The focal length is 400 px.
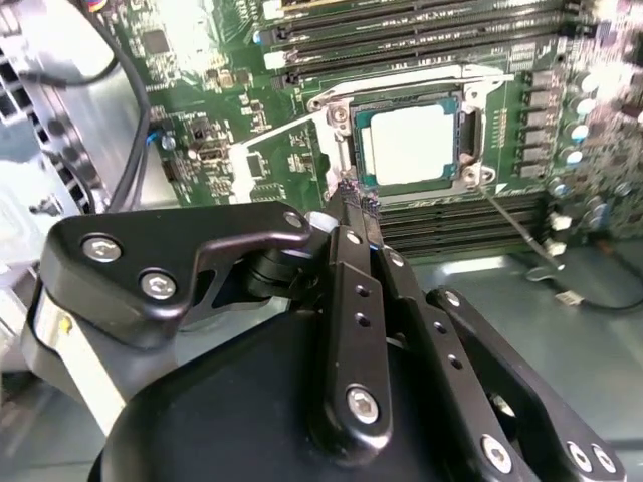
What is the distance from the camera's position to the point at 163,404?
0.183 feet

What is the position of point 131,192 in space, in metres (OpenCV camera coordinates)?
(-0.095, -0.024, 0.201)

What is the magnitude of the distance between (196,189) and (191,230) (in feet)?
0.551

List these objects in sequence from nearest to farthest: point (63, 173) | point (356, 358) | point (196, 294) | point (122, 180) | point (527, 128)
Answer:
1. point (356, 358)
2. point (196, 294)
3. point (122, 180)
4. point (527, 128)
5. point (63, 173)

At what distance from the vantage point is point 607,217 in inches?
9.87

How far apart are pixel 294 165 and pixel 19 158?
13.2 cm

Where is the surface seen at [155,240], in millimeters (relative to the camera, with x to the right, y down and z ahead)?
(-33, 0, 80)

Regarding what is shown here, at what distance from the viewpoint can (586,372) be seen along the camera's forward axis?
0.196m

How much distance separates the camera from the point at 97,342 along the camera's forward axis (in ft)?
0.222

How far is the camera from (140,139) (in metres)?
0.199

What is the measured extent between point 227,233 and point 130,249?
0.024m

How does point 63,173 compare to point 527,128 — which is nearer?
point 527,128

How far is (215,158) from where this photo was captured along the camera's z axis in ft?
0.754

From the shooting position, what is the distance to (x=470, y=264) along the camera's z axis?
0.272 metres

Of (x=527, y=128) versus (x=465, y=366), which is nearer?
(x=465, y=366)

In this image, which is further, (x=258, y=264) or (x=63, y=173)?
(x=63, y=173)

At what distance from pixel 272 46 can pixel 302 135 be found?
51 mm

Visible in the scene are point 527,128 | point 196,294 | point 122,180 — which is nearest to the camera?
point 196,294

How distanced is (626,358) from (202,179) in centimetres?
24.9

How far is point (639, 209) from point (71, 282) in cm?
30.3

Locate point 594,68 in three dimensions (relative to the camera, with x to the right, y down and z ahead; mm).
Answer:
(139, -87, 200)

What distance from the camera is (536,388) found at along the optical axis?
0.091 m

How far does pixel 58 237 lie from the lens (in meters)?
0.070
